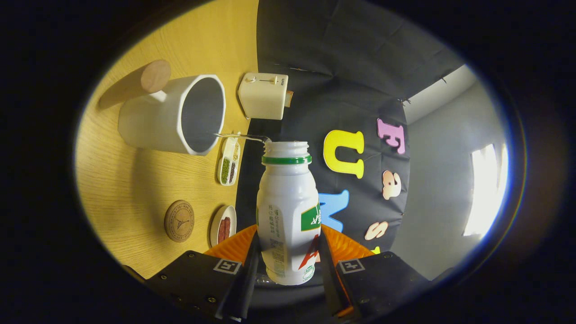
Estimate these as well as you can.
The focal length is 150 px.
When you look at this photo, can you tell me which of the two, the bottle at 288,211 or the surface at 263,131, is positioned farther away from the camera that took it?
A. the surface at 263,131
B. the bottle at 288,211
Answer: A.
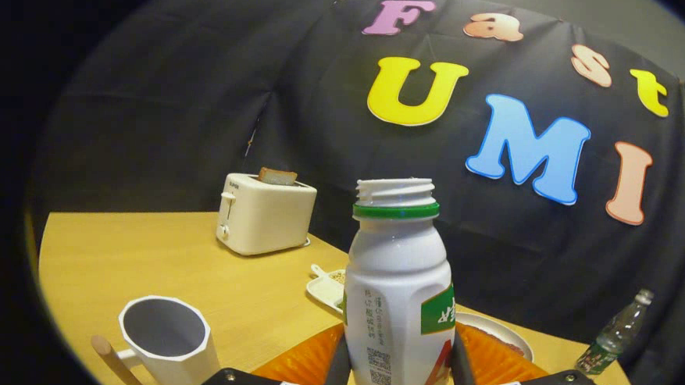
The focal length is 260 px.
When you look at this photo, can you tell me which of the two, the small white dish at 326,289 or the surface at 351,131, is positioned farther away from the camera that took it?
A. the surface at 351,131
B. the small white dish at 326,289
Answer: A.
